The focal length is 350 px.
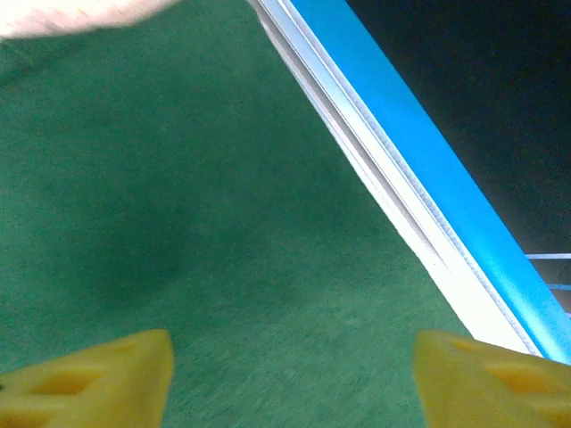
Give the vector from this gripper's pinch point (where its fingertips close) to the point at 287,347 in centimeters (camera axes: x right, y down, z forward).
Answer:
(-0.1, 1.7, 4.6)

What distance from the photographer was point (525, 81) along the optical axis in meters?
0.129

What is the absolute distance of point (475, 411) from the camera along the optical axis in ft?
0.210

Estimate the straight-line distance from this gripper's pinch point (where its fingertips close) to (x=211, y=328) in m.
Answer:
0.051

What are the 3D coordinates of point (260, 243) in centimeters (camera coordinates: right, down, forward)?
(-1.1, 1.1, 14.1)

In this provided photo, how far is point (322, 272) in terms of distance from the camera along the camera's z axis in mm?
145

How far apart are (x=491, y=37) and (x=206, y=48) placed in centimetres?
11.1

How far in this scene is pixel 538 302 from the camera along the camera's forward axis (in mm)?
167

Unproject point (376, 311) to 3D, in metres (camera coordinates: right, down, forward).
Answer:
(0.038, 0.040, 0.147)

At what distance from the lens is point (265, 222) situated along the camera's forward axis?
142mm

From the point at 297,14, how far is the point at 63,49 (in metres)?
0.105

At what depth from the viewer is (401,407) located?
144mm

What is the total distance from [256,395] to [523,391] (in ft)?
0.309

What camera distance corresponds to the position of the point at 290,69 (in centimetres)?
15.2

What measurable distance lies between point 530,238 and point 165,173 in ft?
0.548

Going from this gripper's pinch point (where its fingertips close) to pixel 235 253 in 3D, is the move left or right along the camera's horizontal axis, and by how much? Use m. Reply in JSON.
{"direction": "left", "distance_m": 0.022}

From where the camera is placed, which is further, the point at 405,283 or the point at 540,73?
the point at 405,283

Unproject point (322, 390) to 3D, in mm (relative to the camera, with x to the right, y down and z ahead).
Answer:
(14, 70, 140)

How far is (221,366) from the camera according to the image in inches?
5.24

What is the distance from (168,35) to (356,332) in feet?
0.475

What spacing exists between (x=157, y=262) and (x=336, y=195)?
0.253ft

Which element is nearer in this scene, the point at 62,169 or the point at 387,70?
the point at 62,169

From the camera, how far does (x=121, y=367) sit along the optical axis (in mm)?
70

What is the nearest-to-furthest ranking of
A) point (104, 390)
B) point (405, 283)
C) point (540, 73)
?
point (104, 390) < point (540, 73) < point (405, 283)

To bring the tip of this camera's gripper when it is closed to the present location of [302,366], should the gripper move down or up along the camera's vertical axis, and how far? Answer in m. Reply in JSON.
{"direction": "down", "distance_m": 0.025}

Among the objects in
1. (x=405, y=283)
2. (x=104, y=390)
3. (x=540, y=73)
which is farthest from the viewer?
(x=405, y=283)
